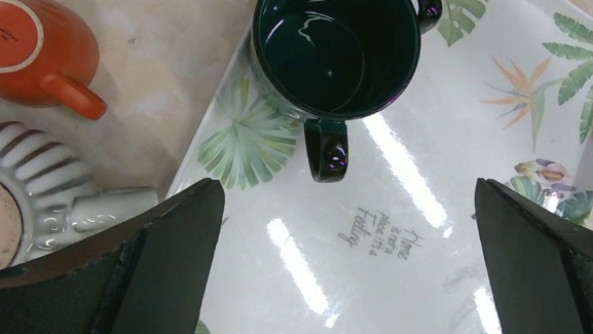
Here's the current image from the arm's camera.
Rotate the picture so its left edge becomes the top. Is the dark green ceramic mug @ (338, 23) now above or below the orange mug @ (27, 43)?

below

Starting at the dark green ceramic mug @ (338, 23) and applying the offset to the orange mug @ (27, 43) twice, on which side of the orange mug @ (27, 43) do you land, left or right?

left

